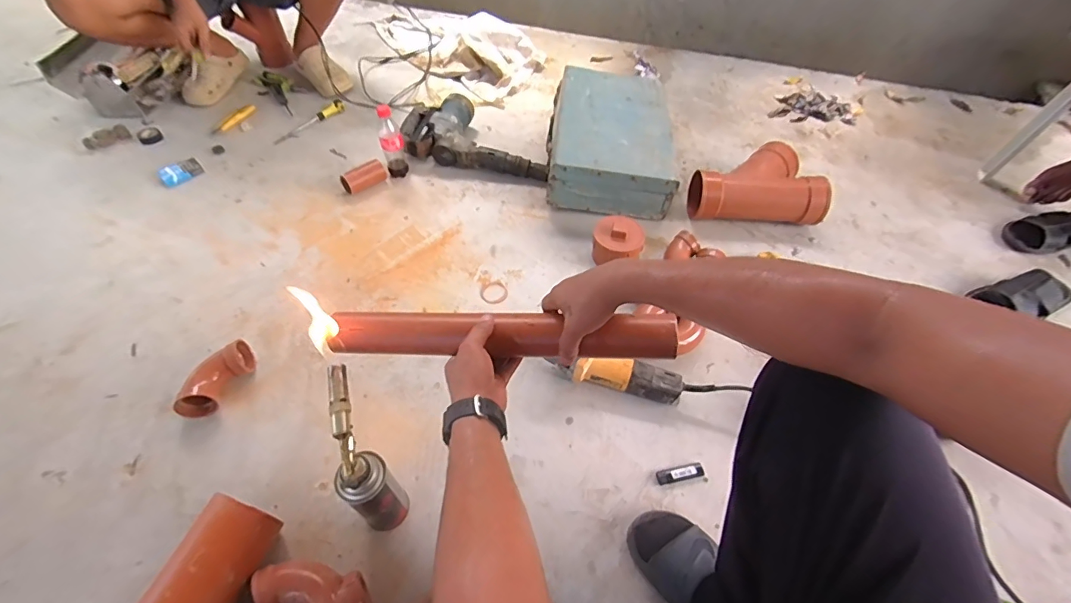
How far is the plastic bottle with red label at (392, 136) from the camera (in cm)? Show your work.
Edge pixels: (379, 104), (402, 177)
True span ≈ 19.8 cm
Apparent span = √((402 − 379)² + (177 − 104)²) = 77 px
Focal length ≈ 460 px
Depth = focal length × true span / apparent span = 460 × 19.8 / 77 = 118.3 cm
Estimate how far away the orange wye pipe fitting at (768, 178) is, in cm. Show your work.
Edge pixels: (689, 183), (832, 190)
True span ≈ 35.7 cm
Apparent span = √((832 − 689)² + (190 − 183)²) = 143 px
Depth = focal length × true span / apparent span = 460 × 35.7 / 143 = 114.8 cm
